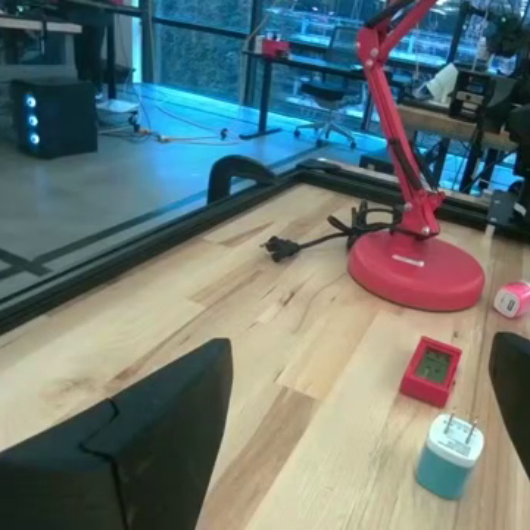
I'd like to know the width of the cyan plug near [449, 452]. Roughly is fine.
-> 0.03m
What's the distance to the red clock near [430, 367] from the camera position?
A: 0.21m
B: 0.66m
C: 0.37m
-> C
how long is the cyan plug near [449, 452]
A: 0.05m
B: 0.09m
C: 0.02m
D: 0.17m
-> A
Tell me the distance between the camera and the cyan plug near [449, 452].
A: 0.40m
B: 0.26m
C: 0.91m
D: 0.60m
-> B
